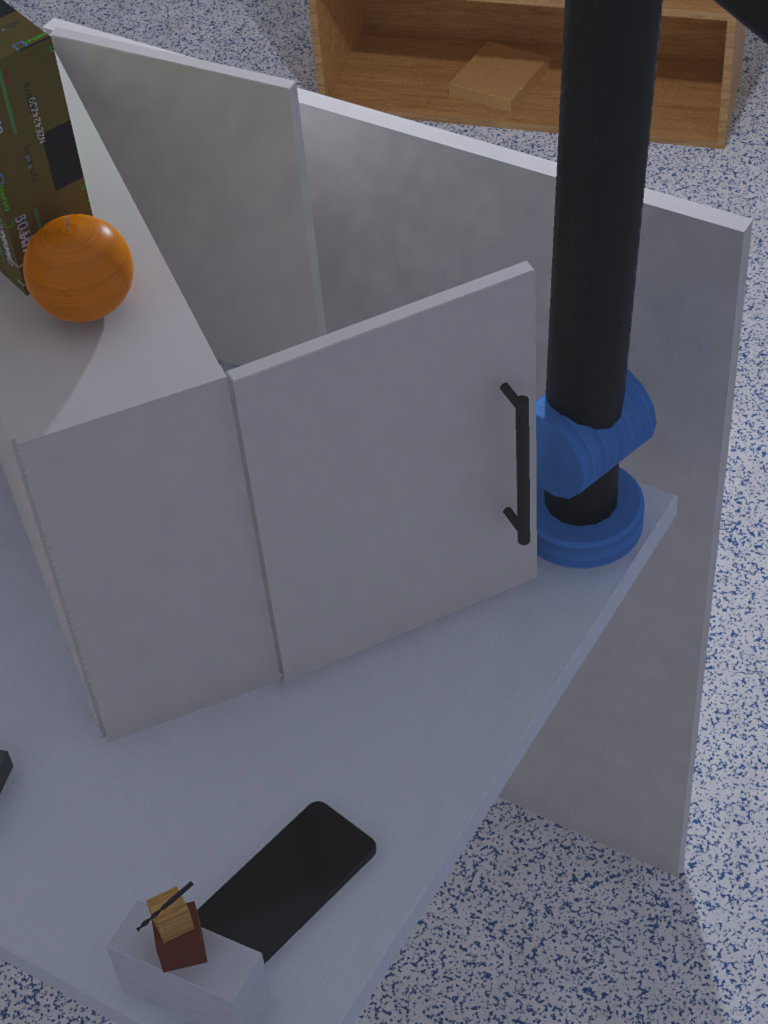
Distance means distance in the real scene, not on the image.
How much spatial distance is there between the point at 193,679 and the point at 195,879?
0.175 metres

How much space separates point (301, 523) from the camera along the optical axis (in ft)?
4.694

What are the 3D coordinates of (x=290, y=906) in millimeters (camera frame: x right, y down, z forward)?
(-74, 311, 1402)

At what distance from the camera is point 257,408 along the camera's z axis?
1324 millimetres

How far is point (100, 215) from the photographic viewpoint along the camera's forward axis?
1.441 metres

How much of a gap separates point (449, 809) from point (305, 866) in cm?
12.9

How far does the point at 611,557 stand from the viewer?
5.319 ft

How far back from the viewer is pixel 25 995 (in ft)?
7.401

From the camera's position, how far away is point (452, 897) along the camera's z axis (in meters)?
2.310

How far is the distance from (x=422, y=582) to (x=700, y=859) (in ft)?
3.104

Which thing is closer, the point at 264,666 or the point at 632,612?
the point at 264,666

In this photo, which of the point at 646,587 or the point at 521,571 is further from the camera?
the point at 646,587

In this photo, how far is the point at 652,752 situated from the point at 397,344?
0.955 metres

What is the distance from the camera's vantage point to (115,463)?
1.315m

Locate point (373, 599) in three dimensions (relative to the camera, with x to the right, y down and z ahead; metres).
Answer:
(-0.009, 0.076, 1.537)

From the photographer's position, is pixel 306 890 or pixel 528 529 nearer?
pixel 306 890

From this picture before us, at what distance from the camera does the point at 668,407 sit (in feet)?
5.675
